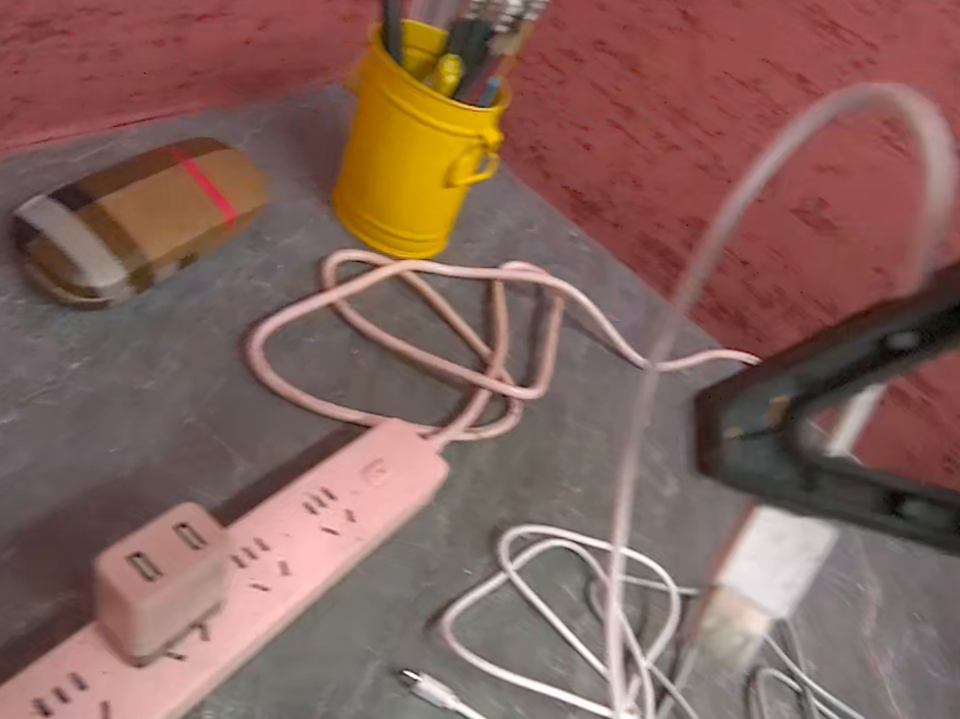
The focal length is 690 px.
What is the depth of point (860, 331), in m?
0.11
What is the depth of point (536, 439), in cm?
45.6
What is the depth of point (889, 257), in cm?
59.3
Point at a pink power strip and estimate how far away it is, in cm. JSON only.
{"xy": [329, 531], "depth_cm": 31.9}
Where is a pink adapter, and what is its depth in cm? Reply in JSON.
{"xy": [158, 582], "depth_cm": 22.9}
